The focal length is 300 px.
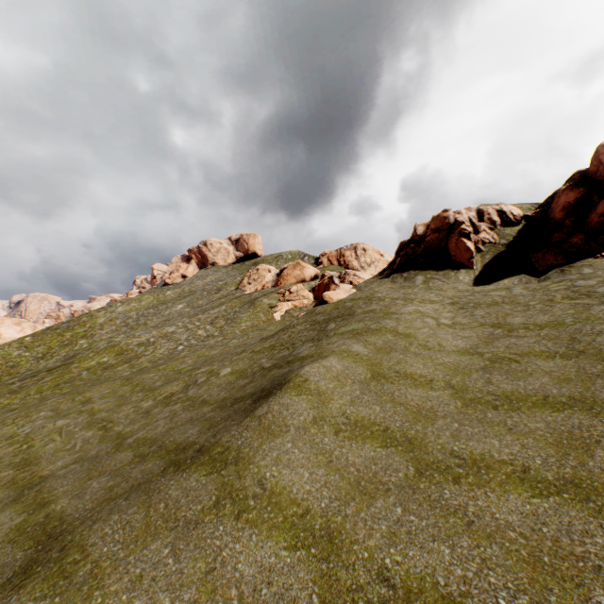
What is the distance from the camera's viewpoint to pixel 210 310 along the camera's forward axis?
54.6m

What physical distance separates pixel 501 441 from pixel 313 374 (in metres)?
5.65

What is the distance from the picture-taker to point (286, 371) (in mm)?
13211

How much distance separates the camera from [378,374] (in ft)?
35.8

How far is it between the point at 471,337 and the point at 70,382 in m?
36.7

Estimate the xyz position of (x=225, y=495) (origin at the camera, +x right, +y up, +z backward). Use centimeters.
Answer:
(-164, -413, -643)

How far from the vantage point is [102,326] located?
206 ft

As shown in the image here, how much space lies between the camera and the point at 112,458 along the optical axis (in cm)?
1146

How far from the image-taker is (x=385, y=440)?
7.56m

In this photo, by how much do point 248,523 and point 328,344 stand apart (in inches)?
386

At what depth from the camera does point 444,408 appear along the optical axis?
8531 millimetres

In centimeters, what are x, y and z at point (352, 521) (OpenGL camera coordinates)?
(91, -396, -545)

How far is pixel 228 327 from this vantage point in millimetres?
40969

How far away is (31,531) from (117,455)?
3.68 m

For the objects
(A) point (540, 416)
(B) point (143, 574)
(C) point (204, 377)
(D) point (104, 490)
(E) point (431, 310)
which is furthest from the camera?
(C) point (204, 377)

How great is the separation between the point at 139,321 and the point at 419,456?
6763 cm

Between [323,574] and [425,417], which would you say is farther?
[425,417]

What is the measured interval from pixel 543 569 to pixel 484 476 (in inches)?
73.8

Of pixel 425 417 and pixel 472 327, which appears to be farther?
pixel 472 327

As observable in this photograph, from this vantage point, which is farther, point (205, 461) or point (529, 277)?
point (529, 277)

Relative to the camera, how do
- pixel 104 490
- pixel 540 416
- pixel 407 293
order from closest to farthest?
pixel 540 416 → pixel 104 490 → pixel 407 293

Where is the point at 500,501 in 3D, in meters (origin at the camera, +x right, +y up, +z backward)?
(3.44, -3.46, -5.23)

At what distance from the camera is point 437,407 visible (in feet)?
28.4
